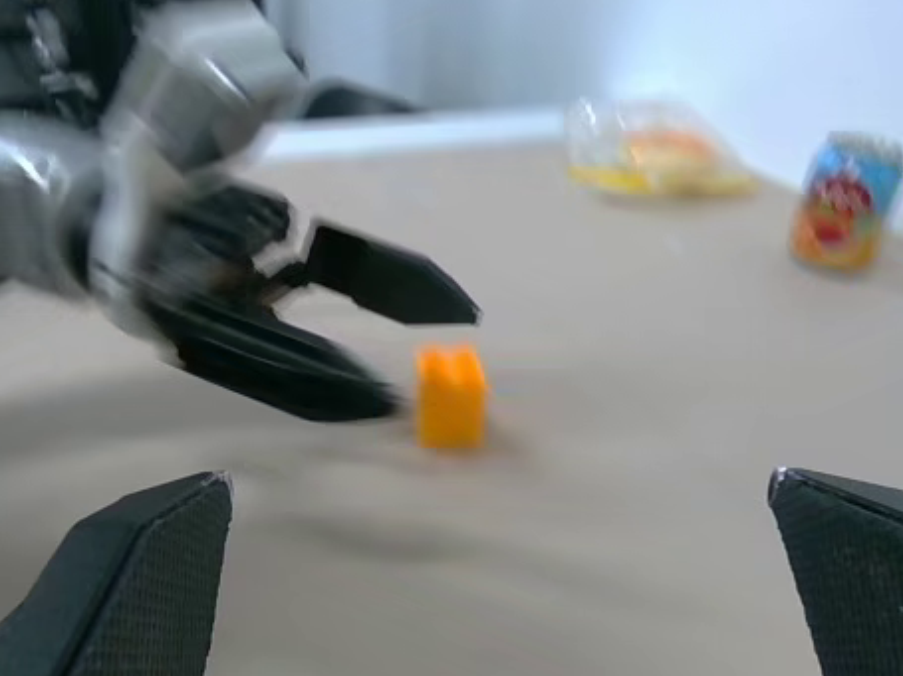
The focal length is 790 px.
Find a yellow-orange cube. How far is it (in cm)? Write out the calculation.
Position in the image: (451, 377)
Opposite edges: (452, 347), (452, 447)
Span in the image = 447 - 347 = 100 px
Physical span ≈ 4.6 cm
Depth = focal length * physical span / span in the image = 790 * 4.6 / 100 = 36.3 cm
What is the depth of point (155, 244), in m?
0.265
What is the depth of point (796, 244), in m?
0.598
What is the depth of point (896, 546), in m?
0.076
